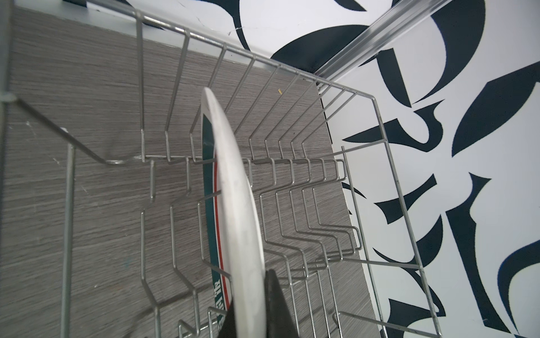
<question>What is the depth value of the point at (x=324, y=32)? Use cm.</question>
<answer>33.5 cm</answer>
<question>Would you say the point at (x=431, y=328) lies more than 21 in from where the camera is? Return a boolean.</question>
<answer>False</answer>
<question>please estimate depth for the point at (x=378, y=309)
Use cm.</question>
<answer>39.2 cm</answer>
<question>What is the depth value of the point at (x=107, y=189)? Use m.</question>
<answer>0.172 m</answer>
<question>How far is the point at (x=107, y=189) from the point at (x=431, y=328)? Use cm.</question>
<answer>53.9 cm</answer>
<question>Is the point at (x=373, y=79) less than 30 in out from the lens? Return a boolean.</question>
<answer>True</answer>
